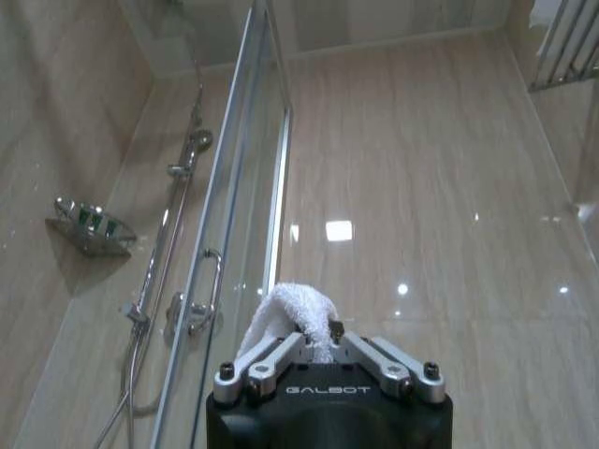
**Depth to point [216, 270], please. Answer in a sentence.**
From the viewpoint of this photo, point [216, 270] is 73.7 cm away.

**Quick one: depth of point [362, 353]? Answer in a sentence.**
The range from the camera to point [362, 353] is 16.2 cm.

**Need depth of point [125, 419] from the camera. Answer in a sentence.**
Looking through the camera, point [125, 419] is about 102.5 cm away.

**Point [349, 343]: less than 30 cm from camera?**
yes

**I need to know if point [412, 26] is closer than 260 cm to the camera.**
yes

**Find the distance between point [35, 392] and the camera. Answer in a sentence.**
The distance from the camera to point [35, 392] is 112.0 cm.

**What's the 3D distance point [349, 343] to point [35, 392]? Answer in a sentence.**
The 3D distance between point [349, 343] and point [35, 392] comes to 144.6 cm.

